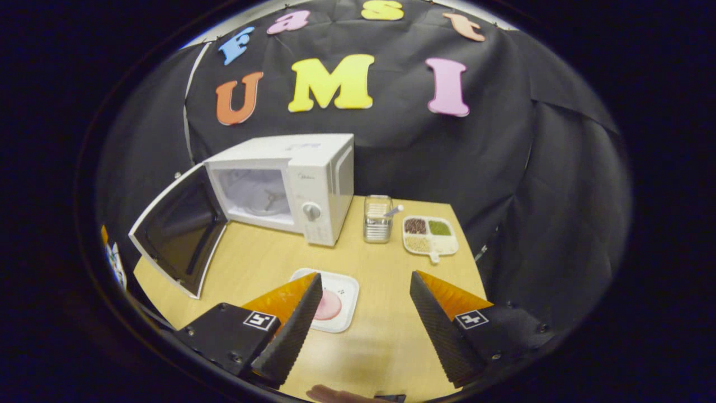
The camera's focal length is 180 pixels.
the depth at the surface at <285, 86>? Use a full sentence. Looking through the camera, the surface at <285, 86> is about 525 millimeters away.
the depth at the surface at <361, 326>? Use a full sentence. Looking through the camera, the surface at <361, 326> is about 269 millimeters away.
the depth at the surface at <323, 225>? Use a full sentence. Looking through the camera, the surface at <323, 225> is about 409 millimeters away.
